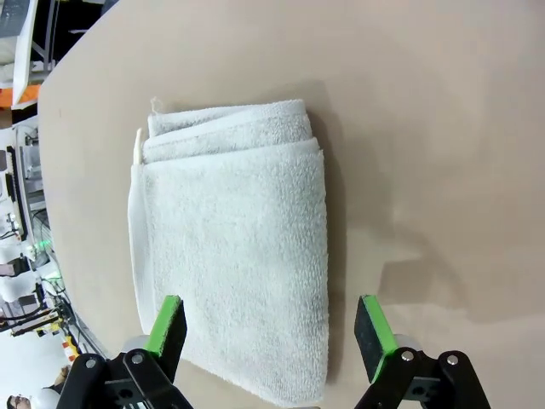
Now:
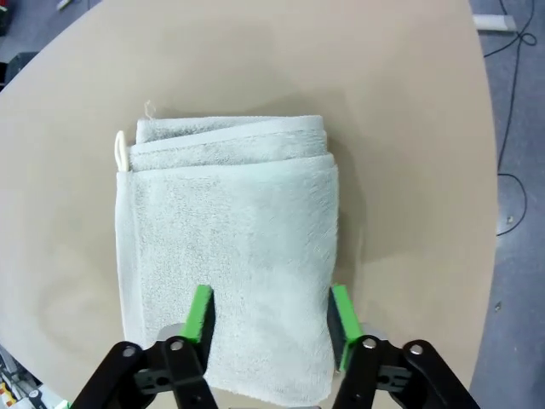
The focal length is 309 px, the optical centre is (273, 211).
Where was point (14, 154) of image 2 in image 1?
[181, 72]
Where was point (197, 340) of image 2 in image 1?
on the gripper
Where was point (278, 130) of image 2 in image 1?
moved
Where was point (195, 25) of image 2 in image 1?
out of view
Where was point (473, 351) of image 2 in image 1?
out of view
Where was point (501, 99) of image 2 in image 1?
out of view
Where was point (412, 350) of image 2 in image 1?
on the gripper
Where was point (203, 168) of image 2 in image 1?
moved
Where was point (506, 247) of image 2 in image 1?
out of view
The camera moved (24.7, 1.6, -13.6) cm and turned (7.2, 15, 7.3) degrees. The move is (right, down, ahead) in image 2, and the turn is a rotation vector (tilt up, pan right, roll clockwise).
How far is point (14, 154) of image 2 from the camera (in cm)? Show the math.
Same point in image 1: (181, 72)
Lens distortion: too large to triangulate
Depth ~ 33.2 cm
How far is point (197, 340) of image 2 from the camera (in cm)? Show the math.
Same point in image 1: it moves with the camera, so can't triangulate
Depth ~ 11.2 cm
